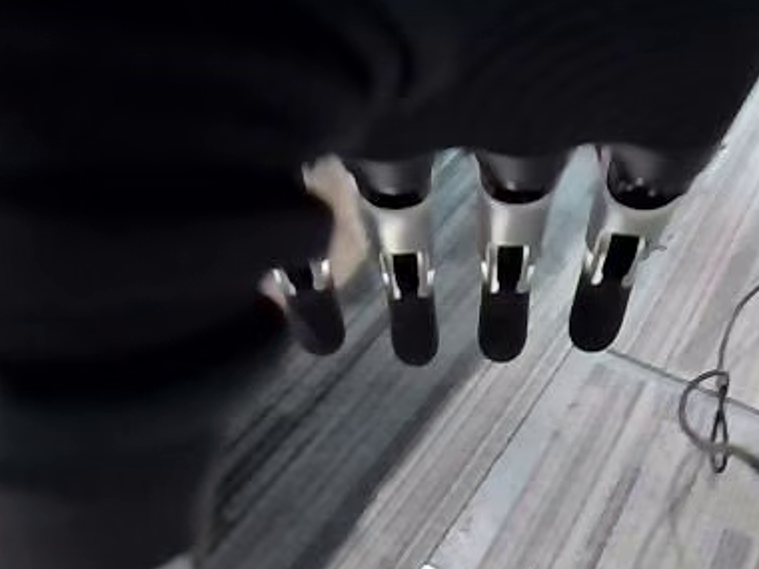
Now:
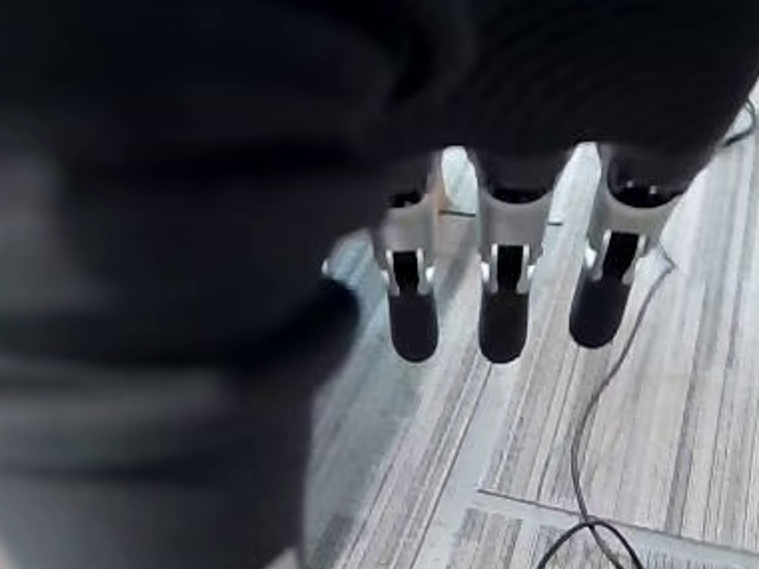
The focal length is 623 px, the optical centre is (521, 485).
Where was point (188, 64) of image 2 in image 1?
[18, 72]
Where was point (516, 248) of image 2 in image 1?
on the gripper
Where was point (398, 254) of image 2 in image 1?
on the gripper
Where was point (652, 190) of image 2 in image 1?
on the gripper
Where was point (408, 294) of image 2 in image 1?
on the gripper
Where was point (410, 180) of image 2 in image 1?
on the gripper
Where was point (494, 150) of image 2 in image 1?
on the gripper
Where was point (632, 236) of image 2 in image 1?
on the gripper
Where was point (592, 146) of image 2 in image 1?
on the gripper
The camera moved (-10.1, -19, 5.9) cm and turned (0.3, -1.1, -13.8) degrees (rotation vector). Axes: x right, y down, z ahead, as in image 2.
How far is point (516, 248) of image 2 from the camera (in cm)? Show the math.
Same point in image 1: it moves with the camera, so can't triangulate
Estimated depth: about 16.8 cm
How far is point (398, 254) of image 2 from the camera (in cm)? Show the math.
Same point in image 1: it moves with the camera, so can't triangulate
Estimated depth: about 14.5 cm
